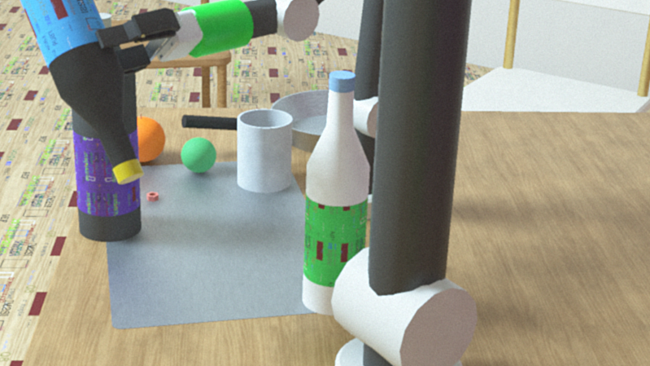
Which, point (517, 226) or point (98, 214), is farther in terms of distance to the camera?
point (517, 226)

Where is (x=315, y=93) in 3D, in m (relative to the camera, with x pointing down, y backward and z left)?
(-0.166, -1.960, 0.018)

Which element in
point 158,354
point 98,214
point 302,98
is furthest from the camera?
point 302,98

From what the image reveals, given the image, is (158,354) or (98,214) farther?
(98,214)

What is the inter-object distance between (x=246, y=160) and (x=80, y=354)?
0.500 metres

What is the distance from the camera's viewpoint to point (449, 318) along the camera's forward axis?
109.7 cm

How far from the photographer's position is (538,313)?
1.342m

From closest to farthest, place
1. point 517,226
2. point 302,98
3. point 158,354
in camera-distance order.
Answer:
point 158,354
point 517,226
point 302,98

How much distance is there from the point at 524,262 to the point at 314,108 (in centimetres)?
62.3

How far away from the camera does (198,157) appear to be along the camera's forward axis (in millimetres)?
1673

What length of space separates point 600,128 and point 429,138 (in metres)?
1.031

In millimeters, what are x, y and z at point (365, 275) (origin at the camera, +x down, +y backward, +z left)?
(98, -1123, -43)

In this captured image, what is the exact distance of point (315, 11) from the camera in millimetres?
1347

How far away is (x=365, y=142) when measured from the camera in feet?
5.027

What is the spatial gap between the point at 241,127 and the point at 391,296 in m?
0.602

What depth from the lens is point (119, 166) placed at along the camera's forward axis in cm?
115.8

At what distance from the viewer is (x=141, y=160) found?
171.9 centimetres

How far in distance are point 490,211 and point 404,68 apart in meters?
0.663

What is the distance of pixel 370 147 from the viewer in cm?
153.7

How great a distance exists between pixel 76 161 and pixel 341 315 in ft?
1.632

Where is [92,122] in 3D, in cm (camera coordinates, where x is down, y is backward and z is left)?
(-6.6, -116.5, 25.7)

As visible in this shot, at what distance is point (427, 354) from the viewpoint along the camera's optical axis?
1.097 metres

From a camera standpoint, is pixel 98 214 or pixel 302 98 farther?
pixel 302 98
